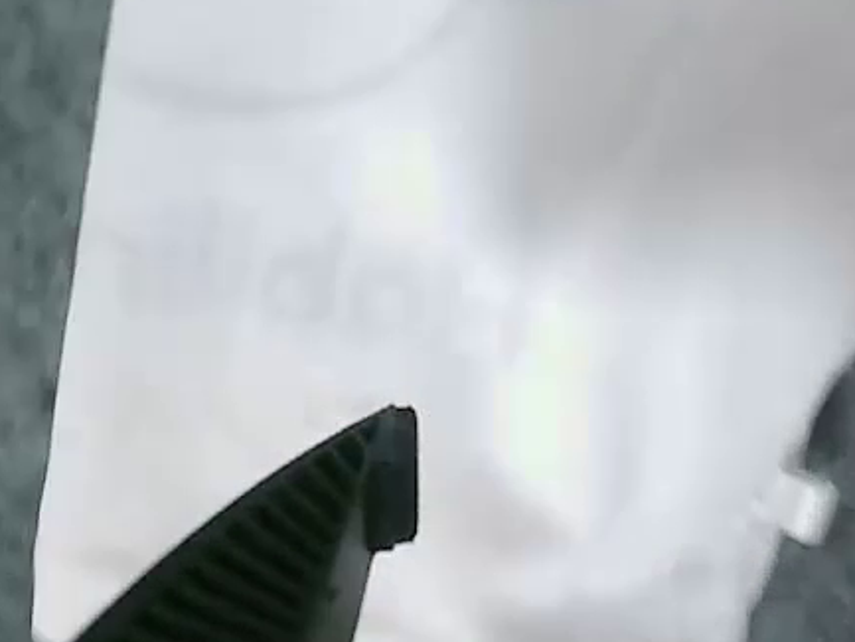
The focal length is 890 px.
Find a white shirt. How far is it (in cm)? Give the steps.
Position in the image: (522, 212)
Edge pixels: (85, 192), (839, 373)
Apparent size = √((839 − 85)² + (373 − 192)²) = 775 px
True size ≈ 16.0 cm
Depth = focal length × true size / apparent size = 890 × 16.0 / 775 = 18.4 cm
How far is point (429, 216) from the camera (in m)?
0.181
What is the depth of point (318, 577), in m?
0.096
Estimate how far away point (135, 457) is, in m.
0.201
